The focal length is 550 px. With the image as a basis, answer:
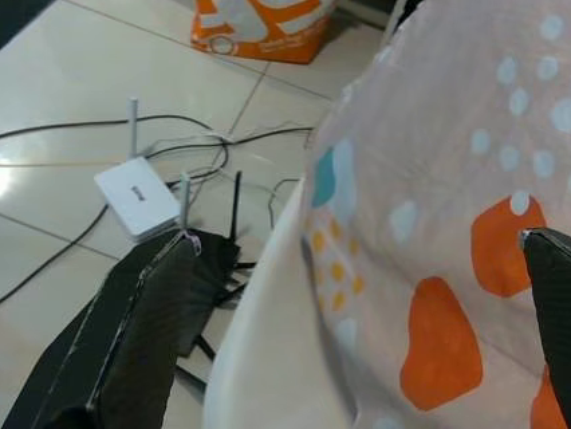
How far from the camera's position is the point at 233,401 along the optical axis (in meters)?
0.497

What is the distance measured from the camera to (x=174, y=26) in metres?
1.275

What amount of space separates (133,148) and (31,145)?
0.195m

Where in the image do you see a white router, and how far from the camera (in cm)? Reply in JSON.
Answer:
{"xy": [138, 199], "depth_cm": 98.7}

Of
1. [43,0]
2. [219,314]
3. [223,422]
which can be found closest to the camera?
[223,422]

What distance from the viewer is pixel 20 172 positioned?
1014 mm

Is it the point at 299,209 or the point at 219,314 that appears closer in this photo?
the point at 299,209

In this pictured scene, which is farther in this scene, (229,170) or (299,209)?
(229,170)

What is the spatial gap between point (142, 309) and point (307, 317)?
1.500 ft

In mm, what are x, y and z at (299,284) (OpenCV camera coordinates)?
(14, 69, 540)

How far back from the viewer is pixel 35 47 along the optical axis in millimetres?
1172

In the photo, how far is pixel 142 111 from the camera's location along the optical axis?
1131mm

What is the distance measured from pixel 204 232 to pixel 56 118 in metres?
0.386

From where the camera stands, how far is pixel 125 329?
0.080 metres

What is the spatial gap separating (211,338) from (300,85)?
2.026 ft

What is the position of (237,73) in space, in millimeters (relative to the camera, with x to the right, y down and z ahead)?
(-107, -319, 1232)

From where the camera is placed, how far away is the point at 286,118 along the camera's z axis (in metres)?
1.186

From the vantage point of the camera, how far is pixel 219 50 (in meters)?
1.239
